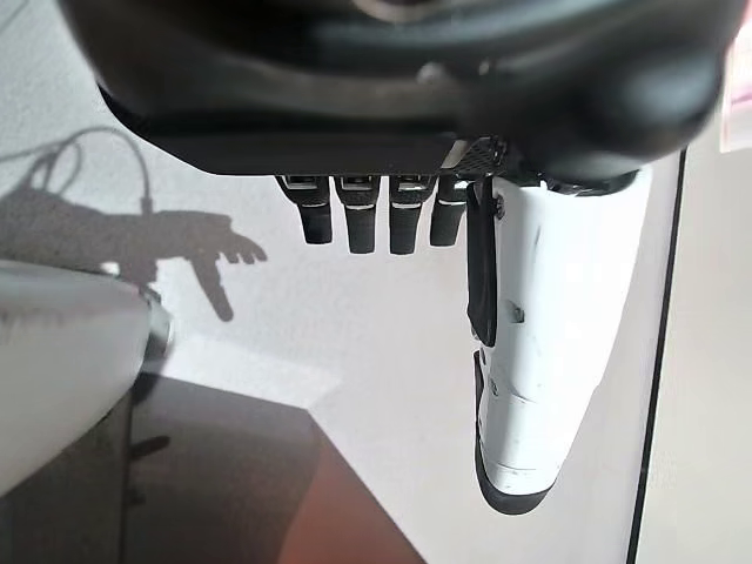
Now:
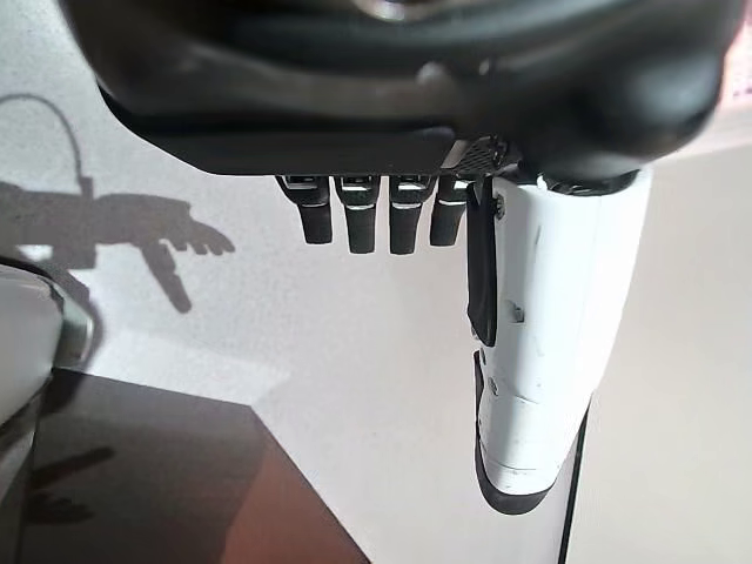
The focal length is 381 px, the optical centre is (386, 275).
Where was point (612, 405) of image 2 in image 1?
[685, 419]
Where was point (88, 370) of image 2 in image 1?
[168, 373]
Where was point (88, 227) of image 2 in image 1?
[165, 244]
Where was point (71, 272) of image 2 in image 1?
[150, 284]
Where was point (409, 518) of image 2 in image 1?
[463, 528]
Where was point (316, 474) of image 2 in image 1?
[369, 477]
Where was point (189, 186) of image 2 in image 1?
[250, 203]
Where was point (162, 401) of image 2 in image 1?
[229, 402]
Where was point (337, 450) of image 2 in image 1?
[390, 455]
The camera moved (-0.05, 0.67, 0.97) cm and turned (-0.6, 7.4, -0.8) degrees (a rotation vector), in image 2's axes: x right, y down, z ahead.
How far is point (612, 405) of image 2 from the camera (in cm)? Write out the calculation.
Same point in image 1: (685, 419)
Lens distortion: small
With the camera's turn undone = (685, 419) rotated by (0.6, -7.4, 0.8) degrees = (610, 406)
Disparity in x = 610 - 612 = -2 px, too small to triangulate
Depth by eye ~ 148.1 cm
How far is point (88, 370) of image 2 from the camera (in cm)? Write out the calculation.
Same point in image 1: (168, 373)
Lens distortion: small
With the camera's turn undone = (168, 373) rotated by (0.6, -7.4, 0.8) degrees = (96, 374)
Disparity in x = 96 - 88 = 8 px, too small to triangulate
Depth by eye ~ 48.5 cm
